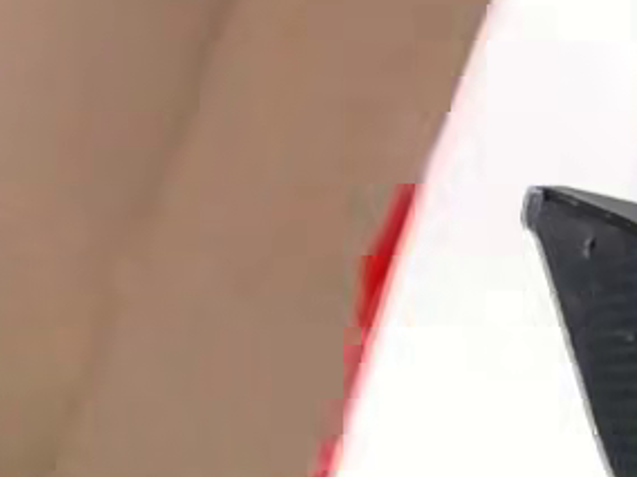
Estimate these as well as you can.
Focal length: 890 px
From the lens, the surface at (629, 473) is about 0.089 m away.
For the surface at (631, 375) versus the surface at (133, 146), closer to the camera is the surface at (631, 375).
distance from the surface at (629, 473) to the surface at (631, 375) is roughly 0.009 m
Seen from the camera, the surface at (37, 431) lies at a depth of 0.220 m.
A string stretched from the surface at (133, 146) to the surface at (37, 431) would measure 0.076 m.
